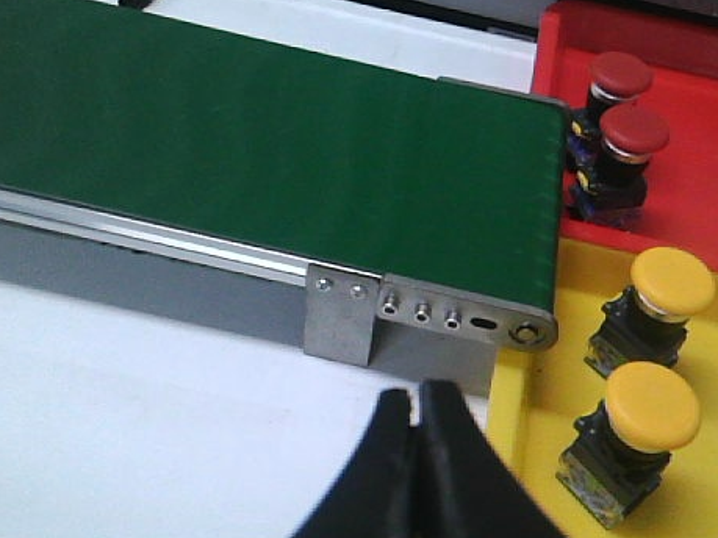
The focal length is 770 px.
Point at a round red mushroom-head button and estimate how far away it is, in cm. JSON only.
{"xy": [618, 74], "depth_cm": 44.9}
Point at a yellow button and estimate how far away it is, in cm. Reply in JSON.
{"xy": [654, 410], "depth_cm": 29.7}
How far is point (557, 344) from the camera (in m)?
0.408
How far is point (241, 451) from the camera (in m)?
0.348
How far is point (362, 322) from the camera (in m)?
0.359
